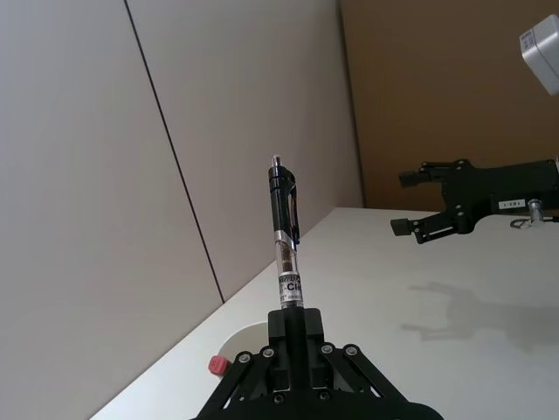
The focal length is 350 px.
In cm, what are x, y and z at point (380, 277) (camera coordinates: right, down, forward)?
(17.2, 12.5, 59.3)

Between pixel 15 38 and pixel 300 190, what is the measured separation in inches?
21.98

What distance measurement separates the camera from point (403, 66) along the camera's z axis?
823mm

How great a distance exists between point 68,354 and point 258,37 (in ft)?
1.948

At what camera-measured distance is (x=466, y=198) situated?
344mm

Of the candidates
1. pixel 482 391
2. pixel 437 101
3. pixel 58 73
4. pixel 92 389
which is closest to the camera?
pixel 482 391

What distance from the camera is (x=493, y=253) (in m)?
0.591

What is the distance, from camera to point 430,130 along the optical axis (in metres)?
0.842

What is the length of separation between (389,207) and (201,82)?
663mm

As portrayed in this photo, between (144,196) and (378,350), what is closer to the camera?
(378,350)

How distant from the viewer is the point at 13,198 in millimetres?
359

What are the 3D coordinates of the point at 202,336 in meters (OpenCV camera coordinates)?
(-0.124, 0.205, 0.538)

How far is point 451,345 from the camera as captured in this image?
425mm

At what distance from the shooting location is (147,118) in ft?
1.572

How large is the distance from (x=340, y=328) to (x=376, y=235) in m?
0.292

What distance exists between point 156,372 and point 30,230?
25.7 centimetres

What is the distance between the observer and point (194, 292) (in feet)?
1.838

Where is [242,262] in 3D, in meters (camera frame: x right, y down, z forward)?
(-0.072, 0.106, 0.647)

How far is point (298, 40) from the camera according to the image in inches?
29.61

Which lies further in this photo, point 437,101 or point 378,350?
point 437,101

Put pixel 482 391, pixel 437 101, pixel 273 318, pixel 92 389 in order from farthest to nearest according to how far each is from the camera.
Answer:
pixel 437 101 → pixel 92 389 → pixel 482 391 → pixel 273 318

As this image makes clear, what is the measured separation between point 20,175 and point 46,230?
6.5 cm

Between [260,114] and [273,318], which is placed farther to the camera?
[260,114]
